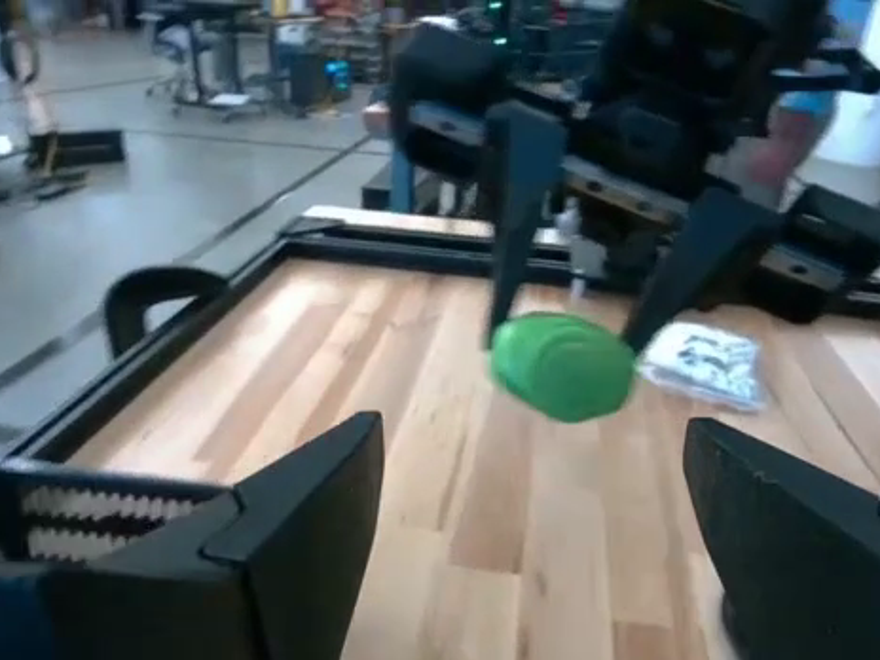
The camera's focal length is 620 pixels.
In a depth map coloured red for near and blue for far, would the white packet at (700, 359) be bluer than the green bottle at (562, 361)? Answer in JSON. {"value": "yes"}
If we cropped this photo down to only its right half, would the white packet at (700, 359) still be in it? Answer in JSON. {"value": "yes"}
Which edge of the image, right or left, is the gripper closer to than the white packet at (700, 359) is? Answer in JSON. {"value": "left"}
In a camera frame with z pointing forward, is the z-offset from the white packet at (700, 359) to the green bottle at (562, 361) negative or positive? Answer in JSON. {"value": "negative"}
